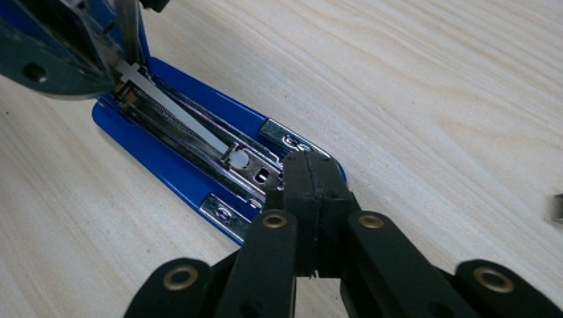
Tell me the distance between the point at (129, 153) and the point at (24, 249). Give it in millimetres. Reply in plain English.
~68 millimetres

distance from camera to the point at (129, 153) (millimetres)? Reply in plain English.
Somewhere near 143 millimetres.

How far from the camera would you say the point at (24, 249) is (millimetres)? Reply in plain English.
The point at (24, 249) sits about 140 millimetres away.

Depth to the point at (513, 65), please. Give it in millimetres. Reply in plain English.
Around 156 millimetres.

